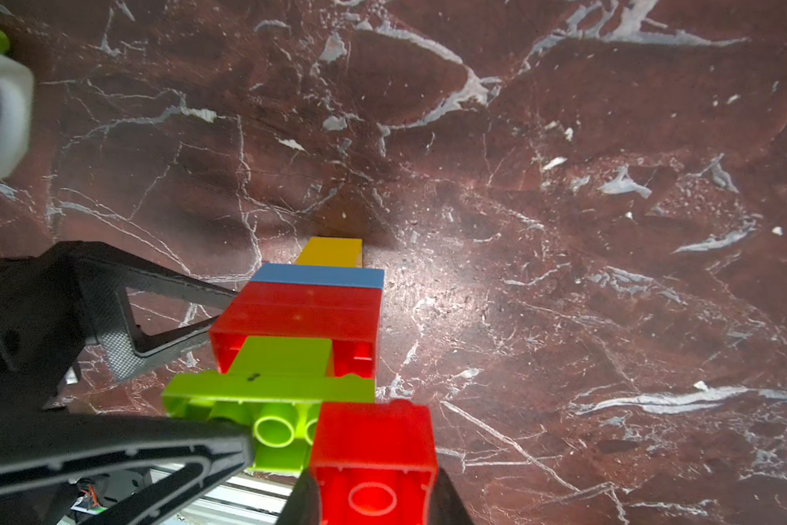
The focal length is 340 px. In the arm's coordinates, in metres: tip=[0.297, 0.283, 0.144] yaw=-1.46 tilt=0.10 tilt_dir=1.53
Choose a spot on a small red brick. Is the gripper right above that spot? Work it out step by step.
Small red brick: at (374, 448)
Where the gripper would land: (373, 483)
Error right in the picture ≈ 0.001 m
Error up in the picture ≈ 0.014 m
Picture right, in the arm's axes = (cos(yaw), sin(yaw)) = (cos(-1.46), sin(-1.46)) = (0.111, -0.994)
Picture up, in the arm's axes = (-sin(yaw), cos(yaw)) = (0.994, 0.111)
Move = error right × picture right + error up × picture up = 0.001 × (0.111, -0.994) + 0.014 × (0.994, 0.111) = (0.014, 0.001) m
New position = tip + move = (0.297, 0.283) + (0.014, 0.001) = (0.311, 0.284) m
Length of the move = √(0.014² + 0.001²) = 0.014 m
Lined up (within 0.02 m)? 0.014 < 0.02, so yes
